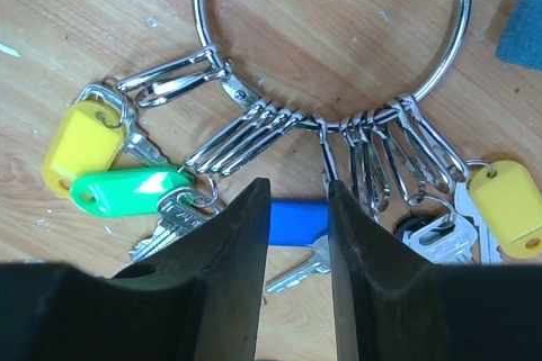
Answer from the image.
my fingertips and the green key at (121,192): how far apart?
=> 7.0 cm
